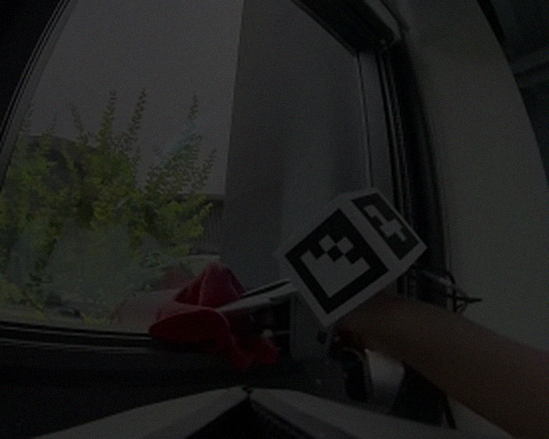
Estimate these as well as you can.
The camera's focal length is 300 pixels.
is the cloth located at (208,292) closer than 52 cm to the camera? yes
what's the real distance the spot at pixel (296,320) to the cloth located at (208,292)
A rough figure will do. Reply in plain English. Measured in 3D, the distance from the spot at pixel (296,320) to the cloth located at (208,292) is 12 cm.
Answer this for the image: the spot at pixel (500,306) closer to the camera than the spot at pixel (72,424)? no
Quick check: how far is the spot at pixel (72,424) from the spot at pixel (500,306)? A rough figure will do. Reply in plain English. From the spot at pixel (72,424) to the spot at pixel (500,306) it is 68 cm.
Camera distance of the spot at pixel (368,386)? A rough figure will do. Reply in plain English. Looking through the camera, the spot at pixel (368,386) is about 22 cm away.
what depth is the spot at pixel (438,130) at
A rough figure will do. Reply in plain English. The picture puts the spot at pixel (438,130) at a depth of 68 cm.
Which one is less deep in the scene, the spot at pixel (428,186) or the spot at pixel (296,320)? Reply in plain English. Of the two, the spot at pixel (428,186) and the spot at pixel (296,320), the one nearest the camera is the spot at pixel (296,320).
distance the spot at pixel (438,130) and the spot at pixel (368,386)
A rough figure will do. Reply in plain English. The 3D distance between the spot at pixel (438,130) and the spot at pixel (368,386) comes to 66 cm.
